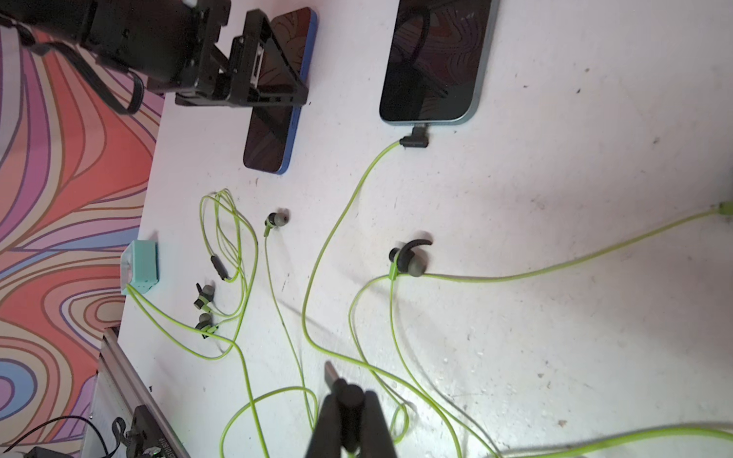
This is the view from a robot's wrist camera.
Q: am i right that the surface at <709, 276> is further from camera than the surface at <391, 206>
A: no
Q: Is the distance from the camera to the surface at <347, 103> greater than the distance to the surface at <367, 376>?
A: yes
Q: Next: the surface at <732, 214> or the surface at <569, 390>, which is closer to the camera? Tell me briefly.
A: The surface at <732, 214> is closer.
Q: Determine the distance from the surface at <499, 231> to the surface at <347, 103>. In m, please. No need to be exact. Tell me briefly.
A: 0.16 meters or so.
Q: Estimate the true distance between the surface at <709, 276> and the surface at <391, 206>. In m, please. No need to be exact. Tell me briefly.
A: That's roughly 0.16 meters.
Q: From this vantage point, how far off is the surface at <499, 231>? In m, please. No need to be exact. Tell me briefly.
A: 0.19 meters, roughly.
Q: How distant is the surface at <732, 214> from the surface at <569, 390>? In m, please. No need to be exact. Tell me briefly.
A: They're about 0.09 meters apart.
